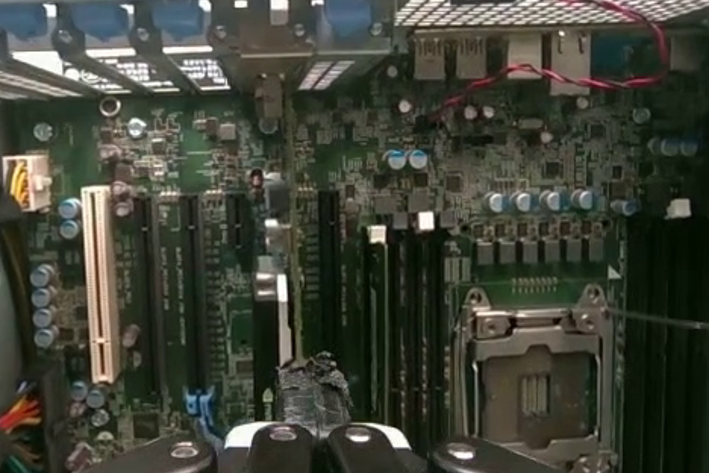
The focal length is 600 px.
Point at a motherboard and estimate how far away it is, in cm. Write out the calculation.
Position in the image: (384, 228)
Endpoints: (30, 253), (627, 262)
Apparent span = sqrt((627 - 30)^2 + (262 - 253)^2) = 597 px
Real span ≈ 27.5 cm
Depth = focal length * real span / apparent span = 600 * 27.5 / 597 = 27.6 cm
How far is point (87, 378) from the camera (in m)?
0.271
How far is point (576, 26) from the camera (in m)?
0.230
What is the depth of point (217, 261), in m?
0.271
